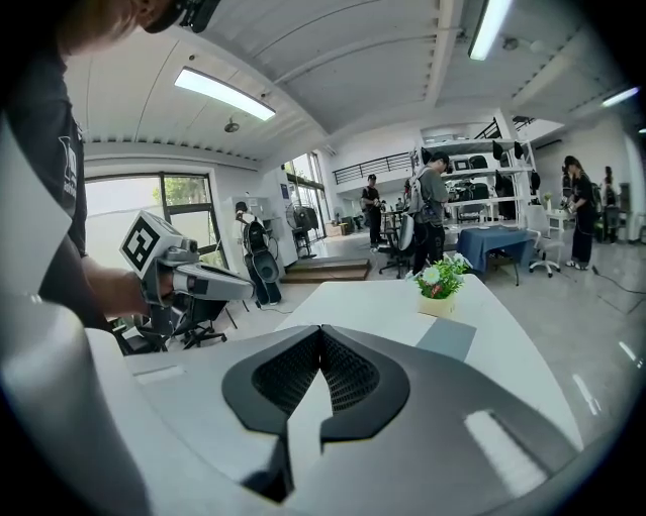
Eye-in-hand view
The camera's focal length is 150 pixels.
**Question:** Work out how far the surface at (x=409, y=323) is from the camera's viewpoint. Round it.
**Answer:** 0.3 m, roughly.

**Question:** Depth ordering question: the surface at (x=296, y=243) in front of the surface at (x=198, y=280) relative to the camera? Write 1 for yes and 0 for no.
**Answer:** 0

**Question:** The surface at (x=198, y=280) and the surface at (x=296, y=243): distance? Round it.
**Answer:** Roughly 4.2 m.

